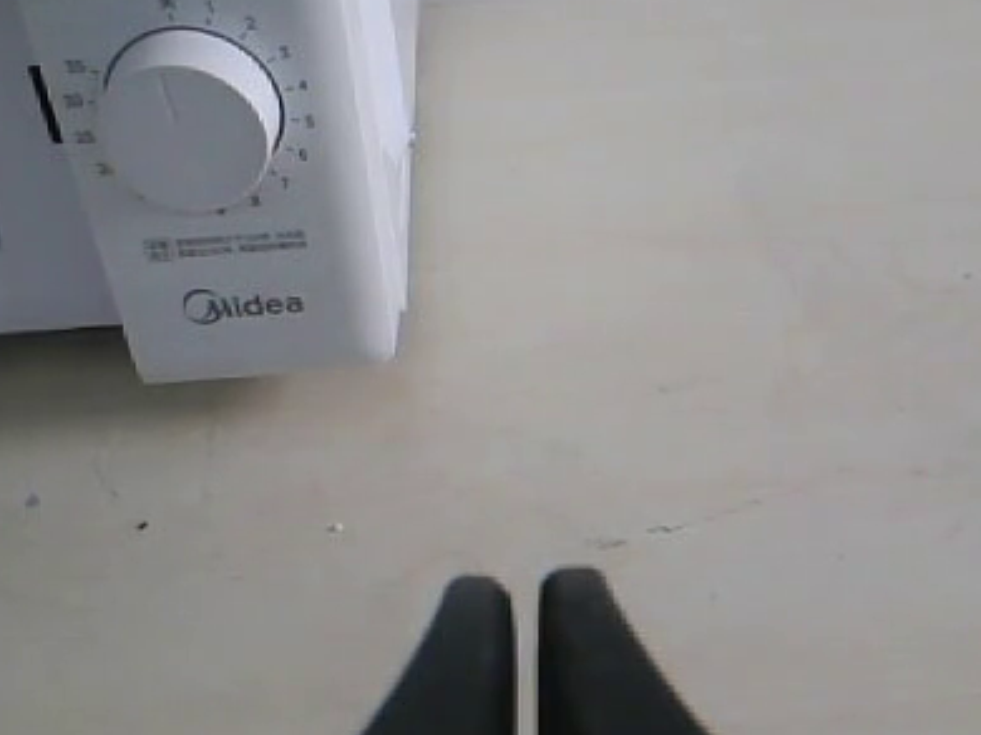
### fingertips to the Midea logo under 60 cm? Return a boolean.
True

